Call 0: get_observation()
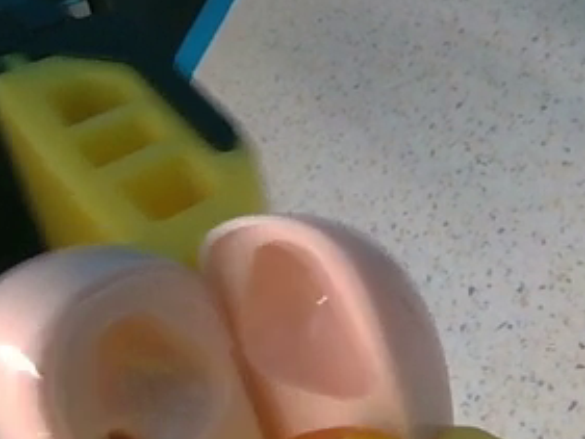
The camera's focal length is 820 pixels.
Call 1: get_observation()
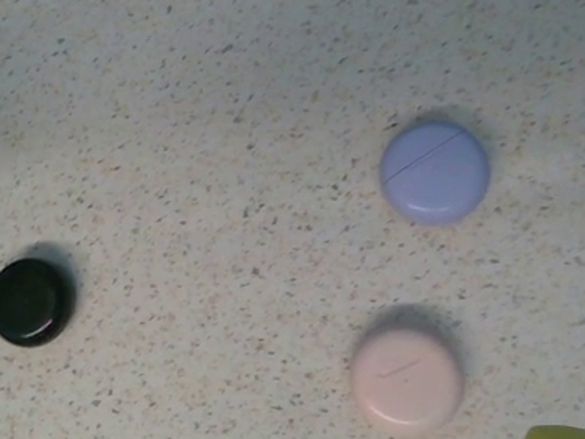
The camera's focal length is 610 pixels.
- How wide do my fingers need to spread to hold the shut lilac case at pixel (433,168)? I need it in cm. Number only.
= 4.8
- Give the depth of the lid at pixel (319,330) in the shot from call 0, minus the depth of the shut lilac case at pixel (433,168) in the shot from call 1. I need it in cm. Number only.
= -19.3
